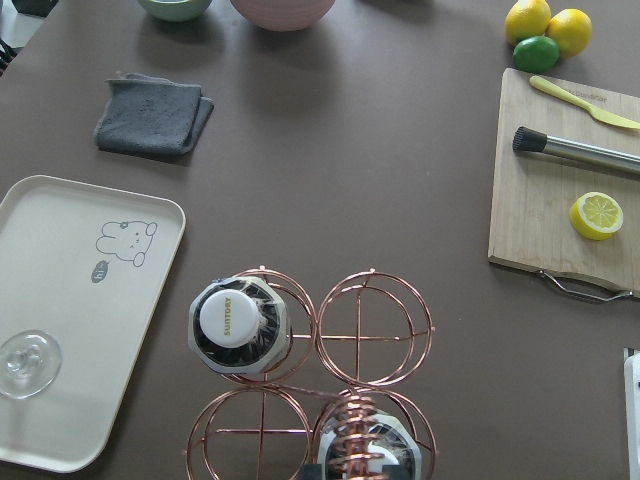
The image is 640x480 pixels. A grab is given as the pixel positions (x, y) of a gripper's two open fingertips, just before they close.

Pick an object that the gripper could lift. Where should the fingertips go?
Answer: [[177, 347], [296, 305]]

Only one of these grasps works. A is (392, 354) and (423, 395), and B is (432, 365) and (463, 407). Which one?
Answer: A

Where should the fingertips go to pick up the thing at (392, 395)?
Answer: [[402, 362], [420, 380]]

